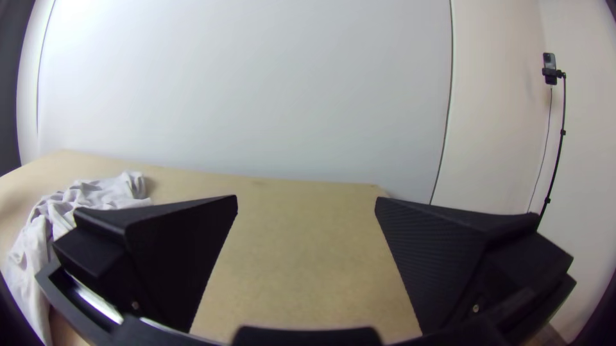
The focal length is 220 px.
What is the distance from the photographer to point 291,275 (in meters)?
0.239

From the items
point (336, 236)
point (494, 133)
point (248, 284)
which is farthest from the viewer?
point (494, 133)

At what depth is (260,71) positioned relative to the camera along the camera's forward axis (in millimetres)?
537

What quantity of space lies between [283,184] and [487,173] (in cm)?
63.9

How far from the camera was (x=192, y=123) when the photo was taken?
546 millimetres

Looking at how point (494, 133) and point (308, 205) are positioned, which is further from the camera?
point (494, 133)

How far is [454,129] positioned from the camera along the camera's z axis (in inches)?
23.84

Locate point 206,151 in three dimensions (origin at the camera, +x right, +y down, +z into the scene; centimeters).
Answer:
(-27.6, 1.4, 56.7)

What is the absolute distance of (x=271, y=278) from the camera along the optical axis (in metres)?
0.230

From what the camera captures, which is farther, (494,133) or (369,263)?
(494,133)

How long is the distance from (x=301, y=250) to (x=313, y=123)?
1.175 feet

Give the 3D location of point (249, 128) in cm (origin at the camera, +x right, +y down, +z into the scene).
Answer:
(-15.1, -4.7, 56.7)

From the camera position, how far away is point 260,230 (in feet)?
1.081

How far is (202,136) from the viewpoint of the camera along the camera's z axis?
557 mm

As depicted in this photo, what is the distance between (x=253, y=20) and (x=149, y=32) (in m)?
0.326

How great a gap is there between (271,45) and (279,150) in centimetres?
28.1

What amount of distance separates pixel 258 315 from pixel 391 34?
27.02 inches

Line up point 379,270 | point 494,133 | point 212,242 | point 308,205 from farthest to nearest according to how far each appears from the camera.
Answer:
1. point 494,133
2. point 308,205
3. point 379,270
4. point 212,242

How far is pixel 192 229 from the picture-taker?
0.066m

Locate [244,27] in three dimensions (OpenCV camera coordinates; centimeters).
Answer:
(-16.4, -31.5, 50.5)

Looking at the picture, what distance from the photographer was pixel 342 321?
0.562 ft

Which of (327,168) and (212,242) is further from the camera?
(327,168)

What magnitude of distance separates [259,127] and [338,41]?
0.312m
